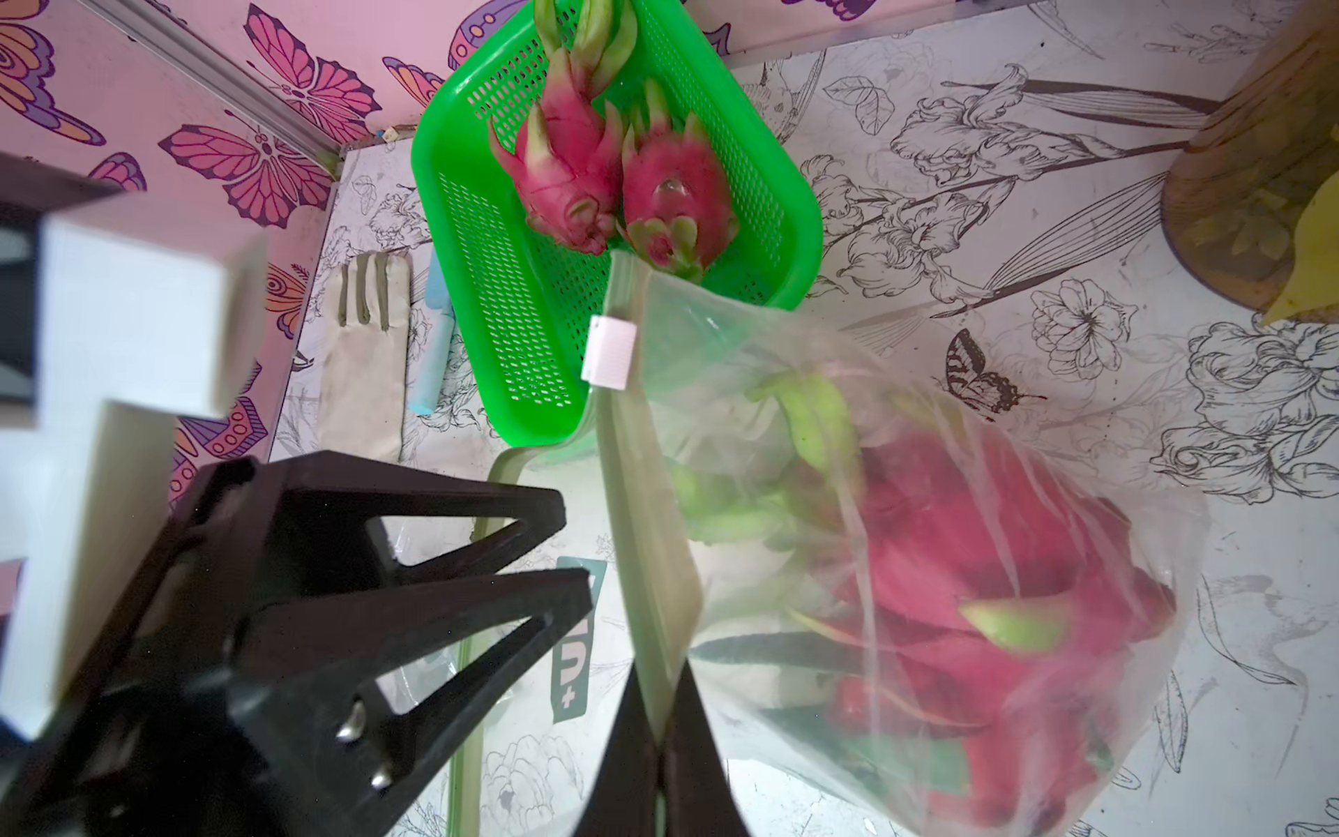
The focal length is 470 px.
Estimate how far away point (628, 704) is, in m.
0.078
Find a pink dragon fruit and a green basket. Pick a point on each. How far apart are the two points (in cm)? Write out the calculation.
Pink dragon fruit: pixel (681, 231), depth: about 33.5 cm
Green basket: pixel (527, 289), depth: about 46.5 cm
Offset in the image plane: about 14.5 cm
Depth offset = 46.5 - 33.5 = 13.0 cm
Distance = sqrt(offset in the image plane^2 + depth offset^2) = sqrt(14.5^2 + 13.0^2) = 19.5 cm
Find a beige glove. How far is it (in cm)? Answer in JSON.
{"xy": [360, 416], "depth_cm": 53.8}
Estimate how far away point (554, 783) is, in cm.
38.1
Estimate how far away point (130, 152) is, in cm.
52.8
